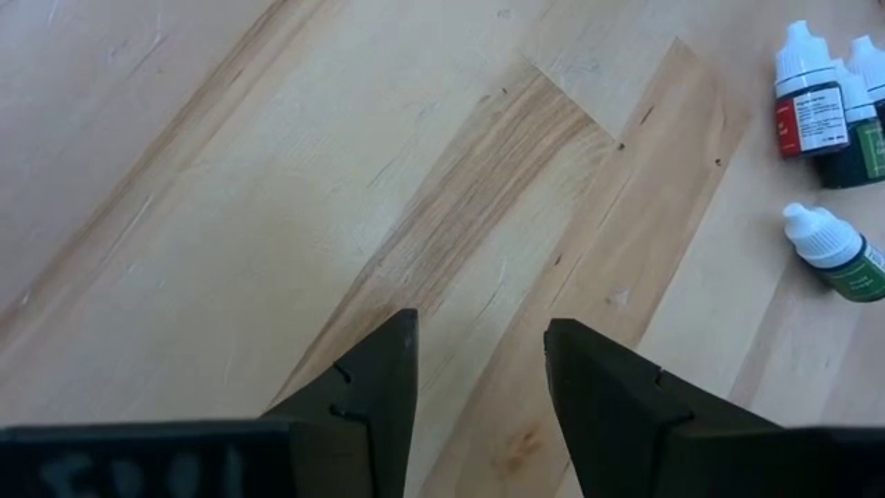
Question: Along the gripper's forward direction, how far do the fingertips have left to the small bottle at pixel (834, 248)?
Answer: Close to 5.0 centimetres.

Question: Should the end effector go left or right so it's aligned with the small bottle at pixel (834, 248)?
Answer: Easy: right.

